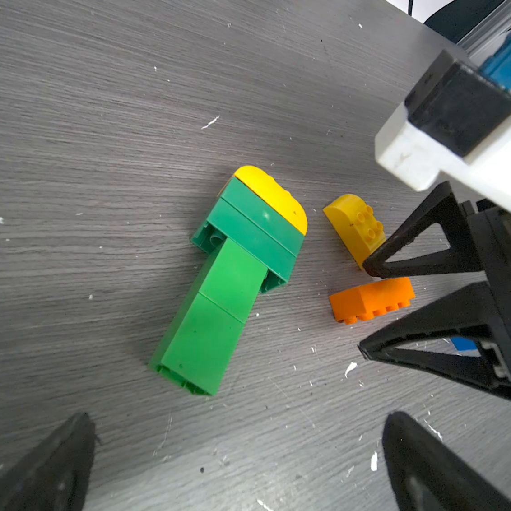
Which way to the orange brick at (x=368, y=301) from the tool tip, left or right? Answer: Confirmed: right.
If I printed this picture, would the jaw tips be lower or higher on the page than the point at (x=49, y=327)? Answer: In the picture, the jaw tips appear lower than the point at (x=49, y=327).
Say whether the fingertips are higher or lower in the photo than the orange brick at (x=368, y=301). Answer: In the photo, the fingertips appear lower than the orange brick at (x=368, y=301).
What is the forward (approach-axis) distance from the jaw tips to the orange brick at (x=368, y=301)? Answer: Looks like 0.123 meters.
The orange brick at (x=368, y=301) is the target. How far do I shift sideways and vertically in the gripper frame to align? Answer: Move the gripper 0.098 meters right and 0.037 meters down.
